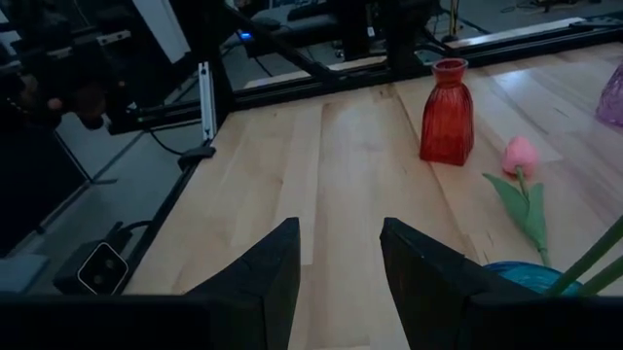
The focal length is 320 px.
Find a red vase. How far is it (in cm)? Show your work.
Position in the image: (446, 146)
Edges: (445, 162), (454, 58)
Span in the image = sqrt((454 - 445)^2 + (162 - 58)^2) = 104 px
True span: about 11.3 cm
Distance = focal length * true span / span in the image = 320 * 11.3 / 104 = 34.8 cm
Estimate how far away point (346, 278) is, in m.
0.273
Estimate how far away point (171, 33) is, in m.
3.255
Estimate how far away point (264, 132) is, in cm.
53.9
